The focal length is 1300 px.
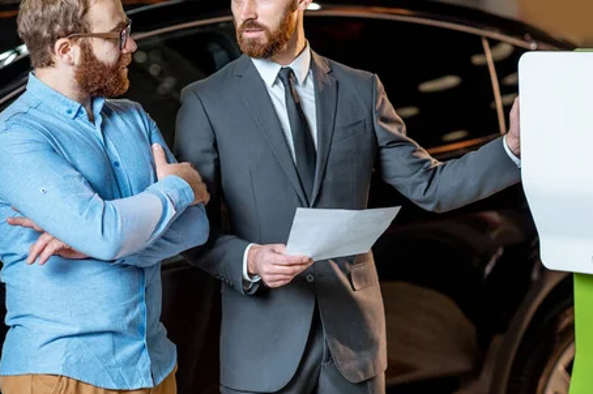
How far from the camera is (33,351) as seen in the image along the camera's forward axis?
7.78 ft

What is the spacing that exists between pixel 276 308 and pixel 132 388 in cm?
48

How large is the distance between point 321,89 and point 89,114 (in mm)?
588

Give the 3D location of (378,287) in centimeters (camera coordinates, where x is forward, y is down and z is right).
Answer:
(297, 21, 19)

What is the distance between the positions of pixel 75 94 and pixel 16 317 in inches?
17.0

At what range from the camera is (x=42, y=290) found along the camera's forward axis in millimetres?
2384

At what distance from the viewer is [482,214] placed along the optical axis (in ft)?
11.8

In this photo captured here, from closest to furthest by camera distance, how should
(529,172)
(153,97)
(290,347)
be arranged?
1. (529,172)
2. (290,347)
3. (153,97)

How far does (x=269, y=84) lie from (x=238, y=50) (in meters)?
0.55

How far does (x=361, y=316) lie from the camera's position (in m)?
2.87

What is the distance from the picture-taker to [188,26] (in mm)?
3301

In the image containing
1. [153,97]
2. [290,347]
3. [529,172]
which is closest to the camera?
[529,172]

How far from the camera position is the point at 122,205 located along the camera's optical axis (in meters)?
2.33

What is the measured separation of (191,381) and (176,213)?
87 cm

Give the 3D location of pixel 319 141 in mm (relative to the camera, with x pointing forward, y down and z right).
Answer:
(2830, -121, 50)

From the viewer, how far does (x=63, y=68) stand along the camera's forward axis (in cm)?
244

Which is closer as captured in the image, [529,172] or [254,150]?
[529,172]

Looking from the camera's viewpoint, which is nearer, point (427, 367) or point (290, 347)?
point (290, 347)

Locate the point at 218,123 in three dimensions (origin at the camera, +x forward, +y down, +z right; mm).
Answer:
(2799, -159, -167)

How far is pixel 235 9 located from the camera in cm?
280

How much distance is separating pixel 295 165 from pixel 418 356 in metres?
0.94

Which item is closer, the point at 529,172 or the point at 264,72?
the point at 529,172

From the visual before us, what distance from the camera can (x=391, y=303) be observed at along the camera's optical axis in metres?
3.47
